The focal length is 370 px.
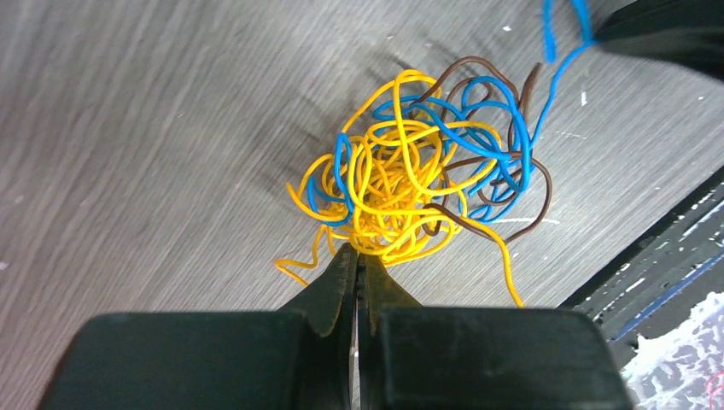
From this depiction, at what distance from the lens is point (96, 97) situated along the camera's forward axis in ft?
0.444

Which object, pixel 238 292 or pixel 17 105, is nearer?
pixel 17 105

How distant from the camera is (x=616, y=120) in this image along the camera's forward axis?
0.189 m

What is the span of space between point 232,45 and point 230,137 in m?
0.036

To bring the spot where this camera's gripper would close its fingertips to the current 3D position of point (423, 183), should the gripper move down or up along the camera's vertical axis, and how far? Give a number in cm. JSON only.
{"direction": "up", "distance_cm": 2.7}

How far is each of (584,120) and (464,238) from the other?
8.5 centimetres

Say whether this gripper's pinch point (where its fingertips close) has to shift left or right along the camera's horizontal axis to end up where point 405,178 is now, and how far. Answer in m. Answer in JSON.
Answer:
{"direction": "right", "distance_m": 0.020}

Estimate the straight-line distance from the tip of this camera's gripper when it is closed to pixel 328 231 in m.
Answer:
0.037

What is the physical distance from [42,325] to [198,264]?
0.082m

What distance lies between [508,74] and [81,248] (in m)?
0.206

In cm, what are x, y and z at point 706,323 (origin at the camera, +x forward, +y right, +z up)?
(30.1, 28.4, -9.5)

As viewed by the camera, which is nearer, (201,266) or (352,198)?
(352,198)

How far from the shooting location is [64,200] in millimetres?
151

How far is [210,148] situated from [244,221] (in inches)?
1.50

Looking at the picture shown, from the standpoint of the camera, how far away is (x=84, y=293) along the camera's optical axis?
175 millimetres

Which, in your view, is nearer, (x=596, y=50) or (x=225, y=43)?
(x=225, y=43)

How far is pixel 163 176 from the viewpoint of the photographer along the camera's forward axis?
15.5 cm

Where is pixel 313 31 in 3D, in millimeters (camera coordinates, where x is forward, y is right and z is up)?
(139, -18, 67)

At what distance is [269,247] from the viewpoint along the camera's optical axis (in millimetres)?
183

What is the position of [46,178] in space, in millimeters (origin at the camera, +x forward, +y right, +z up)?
(146, -126, 11)

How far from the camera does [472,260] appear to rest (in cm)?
21.6

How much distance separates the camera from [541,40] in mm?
159

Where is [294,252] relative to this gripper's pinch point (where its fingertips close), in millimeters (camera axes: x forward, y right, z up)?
(39, -32, -5)

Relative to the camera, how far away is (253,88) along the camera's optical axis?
0.476 feet

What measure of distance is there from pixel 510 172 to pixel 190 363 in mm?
179
